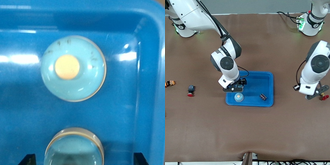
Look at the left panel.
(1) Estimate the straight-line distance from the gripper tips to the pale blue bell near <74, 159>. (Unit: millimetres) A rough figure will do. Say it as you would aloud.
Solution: Sixteen millimetres.
